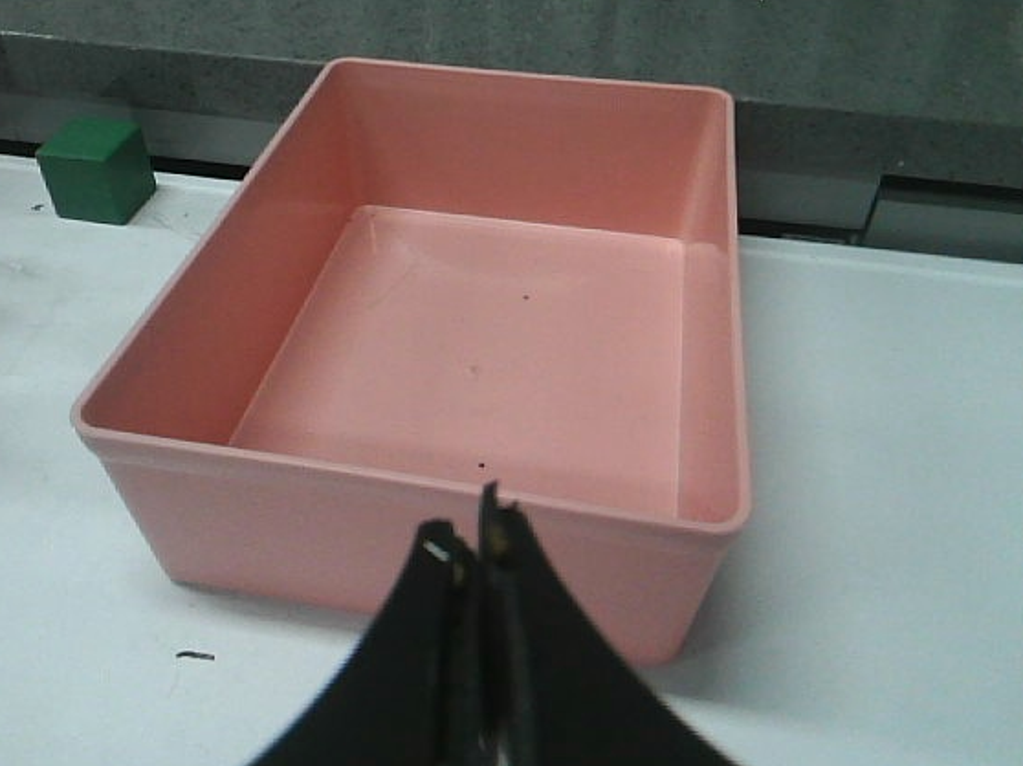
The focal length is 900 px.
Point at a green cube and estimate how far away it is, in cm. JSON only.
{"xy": [94, 164], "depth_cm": 56.5}
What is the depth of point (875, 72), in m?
0.548
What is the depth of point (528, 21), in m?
0.600
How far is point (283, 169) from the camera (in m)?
0.477
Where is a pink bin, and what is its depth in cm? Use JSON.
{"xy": [466, 279], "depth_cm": 54.2}
